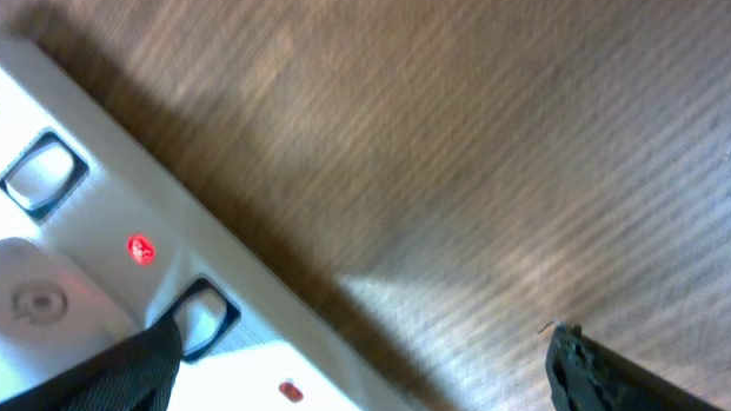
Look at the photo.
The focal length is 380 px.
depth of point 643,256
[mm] 91 millimeters
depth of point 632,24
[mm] 79 millimeters
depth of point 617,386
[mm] 70 millimeters
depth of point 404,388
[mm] 115 millimeters
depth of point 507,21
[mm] 84 millimeters
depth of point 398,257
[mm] 105 millimeters
